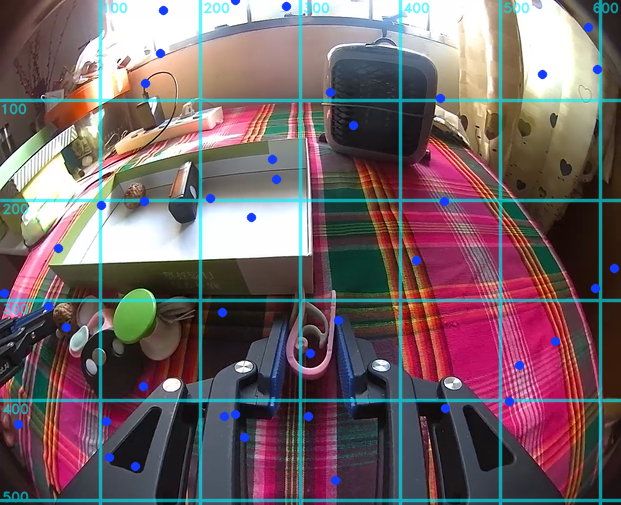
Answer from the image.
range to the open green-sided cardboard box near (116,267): 12 cm.
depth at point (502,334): 11 cm.
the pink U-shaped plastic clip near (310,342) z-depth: 12 cm.
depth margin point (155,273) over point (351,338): 3 cm.
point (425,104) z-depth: 17 cm.
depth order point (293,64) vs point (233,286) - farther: Point (293,64).
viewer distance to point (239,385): 7 cm.
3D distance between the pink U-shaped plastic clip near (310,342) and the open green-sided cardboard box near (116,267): 13 cm.
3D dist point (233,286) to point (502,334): 18 cm.
